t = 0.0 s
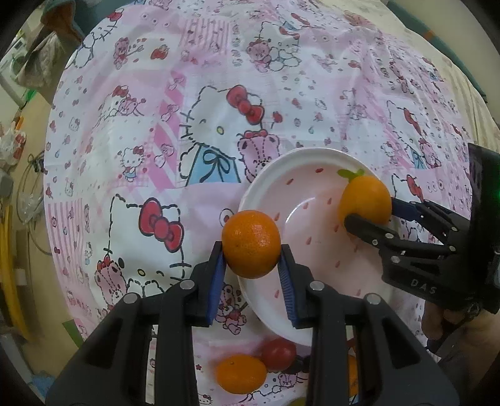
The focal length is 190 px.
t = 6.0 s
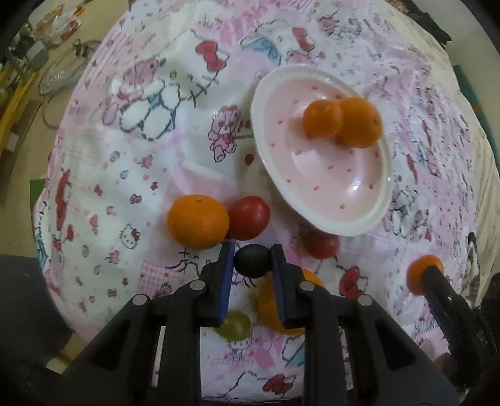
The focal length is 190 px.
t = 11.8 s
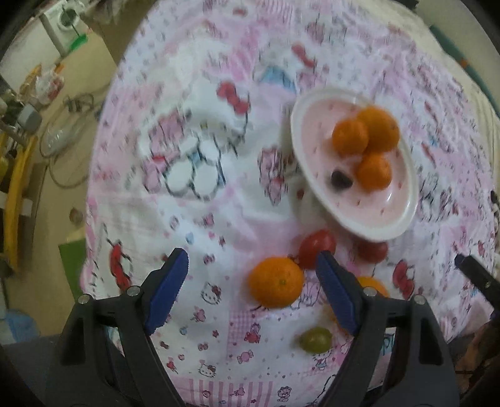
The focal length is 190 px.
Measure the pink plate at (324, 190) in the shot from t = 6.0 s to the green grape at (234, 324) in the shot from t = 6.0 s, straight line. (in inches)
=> about 6.1 inches
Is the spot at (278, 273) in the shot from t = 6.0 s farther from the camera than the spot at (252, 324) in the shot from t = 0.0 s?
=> no
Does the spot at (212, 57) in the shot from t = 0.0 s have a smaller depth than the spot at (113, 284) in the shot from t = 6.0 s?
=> no
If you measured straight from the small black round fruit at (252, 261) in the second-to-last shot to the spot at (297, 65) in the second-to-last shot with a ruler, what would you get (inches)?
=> about 8.1 inches
